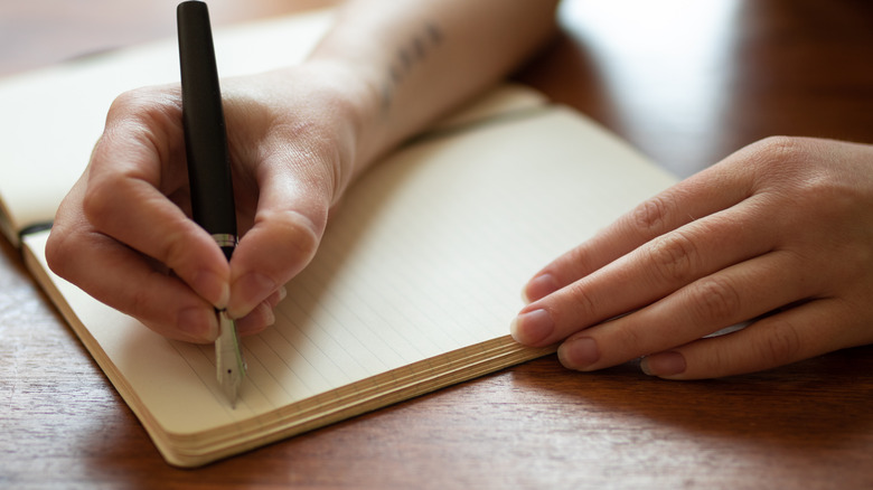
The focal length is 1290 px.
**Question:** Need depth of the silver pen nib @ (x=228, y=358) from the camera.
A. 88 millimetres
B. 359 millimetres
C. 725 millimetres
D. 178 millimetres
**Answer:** B

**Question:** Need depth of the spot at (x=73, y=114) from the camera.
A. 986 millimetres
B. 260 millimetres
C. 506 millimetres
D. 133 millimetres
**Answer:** C

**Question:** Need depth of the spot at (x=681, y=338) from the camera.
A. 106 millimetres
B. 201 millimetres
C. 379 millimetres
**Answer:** C

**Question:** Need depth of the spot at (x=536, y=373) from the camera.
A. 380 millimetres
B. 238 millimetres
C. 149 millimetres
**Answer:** A

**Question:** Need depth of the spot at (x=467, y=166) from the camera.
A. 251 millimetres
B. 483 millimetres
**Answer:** B

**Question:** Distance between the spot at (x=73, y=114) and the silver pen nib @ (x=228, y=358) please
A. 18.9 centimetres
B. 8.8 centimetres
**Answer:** A

